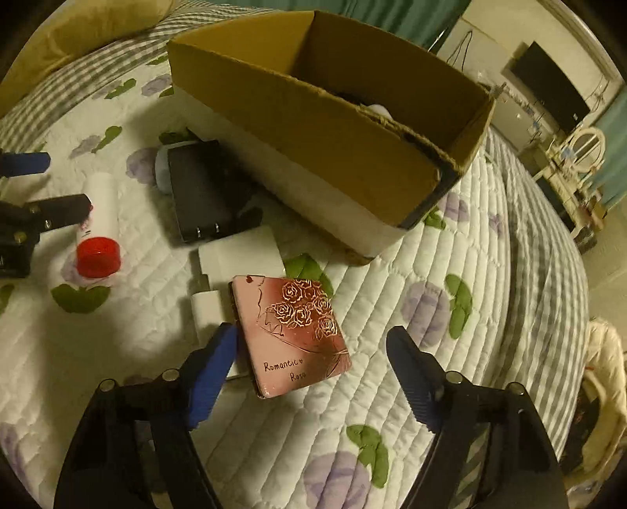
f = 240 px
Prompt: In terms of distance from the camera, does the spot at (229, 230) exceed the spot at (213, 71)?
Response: Yes

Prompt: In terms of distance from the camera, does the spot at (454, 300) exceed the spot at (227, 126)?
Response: Yes

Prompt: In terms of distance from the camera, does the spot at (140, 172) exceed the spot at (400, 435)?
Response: Yes

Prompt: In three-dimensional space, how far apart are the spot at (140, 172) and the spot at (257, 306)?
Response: 0.163 m

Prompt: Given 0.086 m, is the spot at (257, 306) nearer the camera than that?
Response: No

